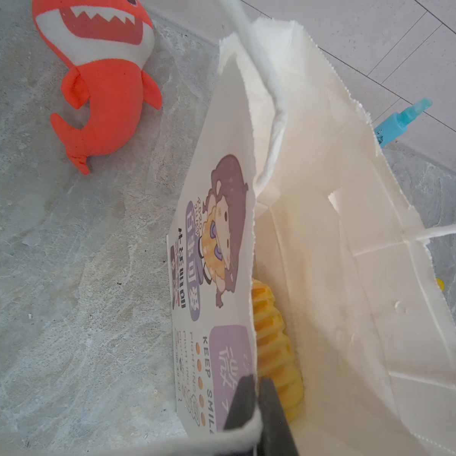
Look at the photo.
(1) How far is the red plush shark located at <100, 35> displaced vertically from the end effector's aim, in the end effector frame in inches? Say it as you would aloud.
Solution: up six inches
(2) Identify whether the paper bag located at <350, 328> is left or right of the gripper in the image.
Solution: right
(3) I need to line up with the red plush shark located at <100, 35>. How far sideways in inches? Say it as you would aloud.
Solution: left six inches
